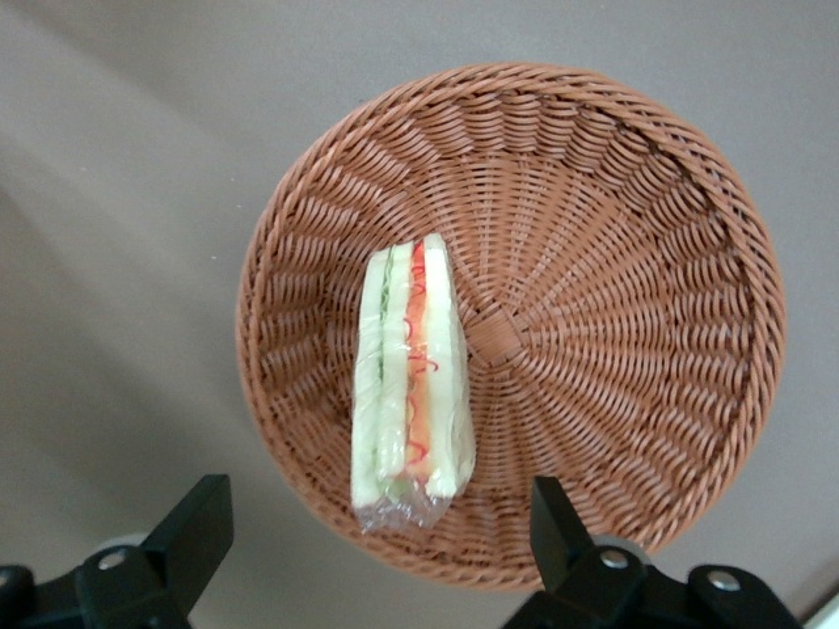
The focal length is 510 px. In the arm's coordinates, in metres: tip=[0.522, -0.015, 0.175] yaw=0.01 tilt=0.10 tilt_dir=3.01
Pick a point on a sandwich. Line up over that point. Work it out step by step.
Sandwich: pixel (412, 381)
Going straight down, the gripper lands at: (411, 413)
Error right in the image ≈ -0.001 m
Error up in the image ≈ 0.012 m
Image right, in the arm's axes = (cos(yaw), sin(yaw)) = (cos(0.01), sin(0.01)) = (1.000, 0.010)
Image up, in the arm's axes = (-sin(yaw), cos(yaw)) = (-0.010, 1.000)
Move = error right × image right + error up × image up = -0.001 × (1.000, 0.010) + 0.012 × (-0.010, 1.000) = (-0.001, 0.012) m
New position = tip + move = (0.522, -0.015) + (-0.001, 0.012) = (0.521, -0.003) m
Length of the move = √((-0.001)² + 0.012²) = 0.012 m
Lined up to begin with (within 0.02 m)? 0.012 < 0.02, so yes
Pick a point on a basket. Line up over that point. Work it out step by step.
Basket: pixel (616, 262)
Going straight down, the gripper lands at: (411, 413)
Error right in the image ≈ 0.112 m
Error up in the image ≈ 0.064 m
Image right, in the arm's axes = (cos(yaw), sin(yaw)) = (cos(0.01), sin(0.01)) = (1.000, 0.010)
Image up, in the arm's axes = (-sin(yaw), cos(yaw)) = (-0.010, 1.000)
Move = error right × image right + error up × image up = 0.112 × (1.000, 0.010) + 0.064 × (-0.010, 1.000) = (0.111, 0.065) m
New position = tip + move = (0.522, -0.015) + (0.111, 0.065) = (0.633, 0.050) m
Length of the move = √(0.111² + 0.065²) = 0.129 m
Lined up to begin with (within 0.02 m)? 0.129 ≥ 0.02, so no
